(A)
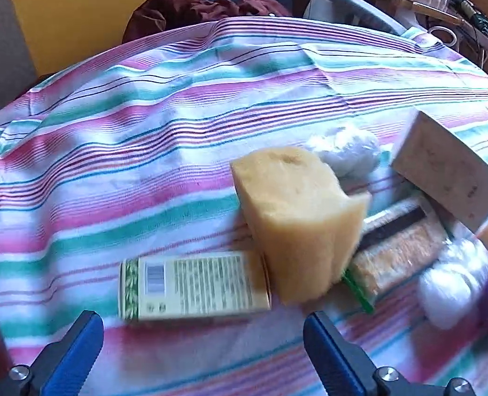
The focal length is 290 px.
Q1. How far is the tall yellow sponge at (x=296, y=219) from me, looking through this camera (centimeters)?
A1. Around 12.3 cm.

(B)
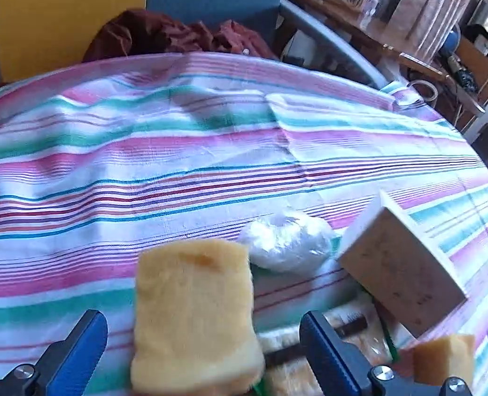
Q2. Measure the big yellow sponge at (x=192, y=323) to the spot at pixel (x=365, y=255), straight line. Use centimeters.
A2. Around 12.1 cm.

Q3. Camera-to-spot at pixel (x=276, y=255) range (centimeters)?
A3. Around 16.2 cm.

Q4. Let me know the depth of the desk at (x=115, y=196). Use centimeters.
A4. Around 18.0 cm.

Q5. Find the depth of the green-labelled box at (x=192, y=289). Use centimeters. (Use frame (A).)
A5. Around 12.5 cm.

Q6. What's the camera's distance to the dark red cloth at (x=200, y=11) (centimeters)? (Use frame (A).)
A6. Around 41.0 cm.

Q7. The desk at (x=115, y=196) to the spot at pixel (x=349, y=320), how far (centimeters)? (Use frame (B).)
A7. Around 17.2 cm.

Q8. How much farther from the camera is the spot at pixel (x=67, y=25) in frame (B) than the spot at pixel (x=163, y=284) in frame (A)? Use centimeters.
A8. 36.9 cm.

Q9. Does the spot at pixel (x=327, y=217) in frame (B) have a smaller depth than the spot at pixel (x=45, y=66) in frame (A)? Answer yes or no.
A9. Yes.

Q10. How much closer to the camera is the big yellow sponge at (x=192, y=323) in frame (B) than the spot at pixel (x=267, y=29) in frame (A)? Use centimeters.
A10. 20.2 cm.

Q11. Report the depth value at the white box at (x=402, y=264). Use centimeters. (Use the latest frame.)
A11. Around 16.5 cm.

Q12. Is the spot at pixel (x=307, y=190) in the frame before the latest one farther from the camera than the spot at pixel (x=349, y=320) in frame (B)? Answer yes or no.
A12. No.

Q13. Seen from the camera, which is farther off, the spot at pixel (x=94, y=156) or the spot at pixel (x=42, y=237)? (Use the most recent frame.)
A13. The spot at pixel (x=94, y=156).

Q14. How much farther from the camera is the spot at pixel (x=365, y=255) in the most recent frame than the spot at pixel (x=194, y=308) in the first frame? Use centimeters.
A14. 5.4 cm.

